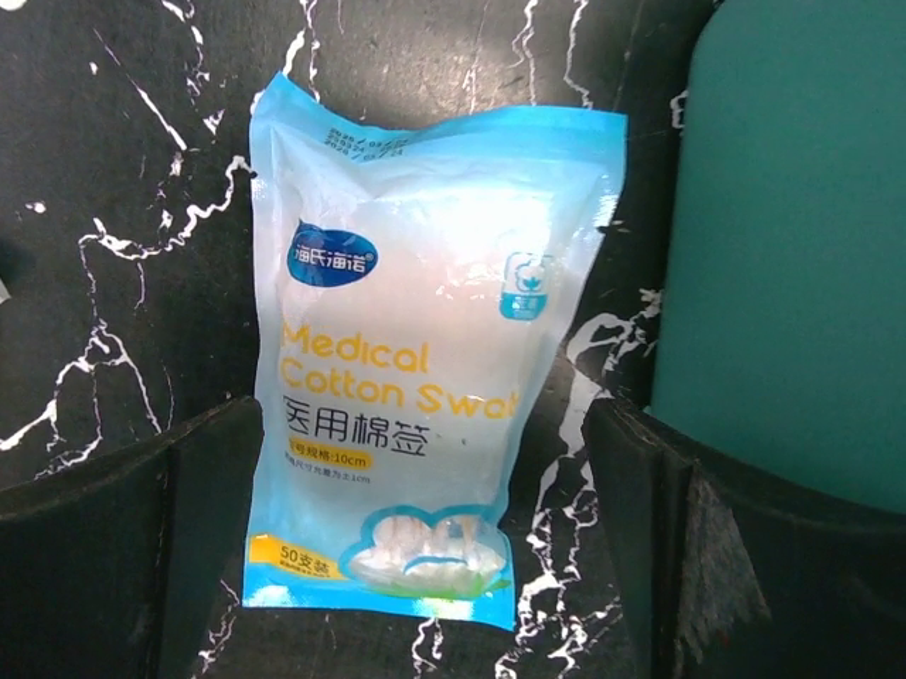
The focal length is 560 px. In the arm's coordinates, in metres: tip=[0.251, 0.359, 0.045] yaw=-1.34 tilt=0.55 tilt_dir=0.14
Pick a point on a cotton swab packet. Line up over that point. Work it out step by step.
Cotton swab packet: at (426, 255)
Spot straight below the gripper: (423, 407)
Gap right in the image ≈ 0.001 m
Gap up in the image ≈ 0.041 m
Image right, in the arm's axes = (cos(yaw), sin(yaw)) = (cos(-1.34), sin(-1.34)) = (0.229, -0.973)
Image up, in the arm's axes = (-sin(yaw), cos(yaw)) = (0.973, 0.229)
Move = gap right × image right + gap up × image up = 0.001 × (0.229, -0.973) + 0.041 × (0.973, 0.229) = (0.040, 0.008) m
Target = tip + move = (0.251, 0.359) + (0.040, 0.008) = (0.291, 0.367) m
Distance to move = √(0.040² + 0.008²) = 0.041 m
Lined up already (within 0.02 m)? 0.041 ≥ 0.02, so no
